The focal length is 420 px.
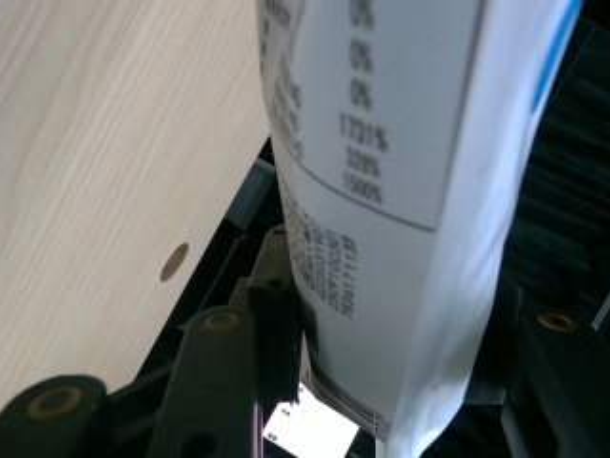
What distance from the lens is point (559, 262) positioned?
1.883 metres

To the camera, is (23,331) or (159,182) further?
(159,182)

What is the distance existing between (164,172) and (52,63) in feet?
0.488

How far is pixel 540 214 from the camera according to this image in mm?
1866

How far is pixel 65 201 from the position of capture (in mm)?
242

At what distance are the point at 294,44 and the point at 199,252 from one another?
0.492m

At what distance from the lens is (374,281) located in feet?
0.210

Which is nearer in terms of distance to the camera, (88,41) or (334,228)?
(334,228)

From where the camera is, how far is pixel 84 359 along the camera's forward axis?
1.248ft

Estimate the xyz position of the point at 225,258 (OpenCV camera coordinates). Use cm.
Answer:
(-29.9, 11.2, 159.6)

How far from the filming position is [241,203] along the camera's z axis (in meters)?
1.692

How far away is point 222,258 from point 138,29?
1392 millimetres

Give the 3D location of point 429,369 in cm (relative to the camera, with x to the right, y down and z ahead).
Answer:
(2.2, 2.5, 7.2)

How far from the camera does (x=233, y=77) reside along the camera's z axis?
1.156ft

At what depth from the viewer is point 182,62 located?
0.893 feet

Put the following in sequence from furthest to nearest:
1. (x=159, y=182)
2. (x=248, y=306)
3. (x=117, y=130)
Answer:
(x=159, y=182)
(x=117, y=130)
(x=248, y=306)

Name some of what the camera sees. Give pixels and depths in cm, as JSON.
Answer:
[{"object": "printed panel", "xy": [363, 144], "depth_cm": 5.2}]

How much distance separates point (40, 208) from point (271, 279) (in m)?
0.195
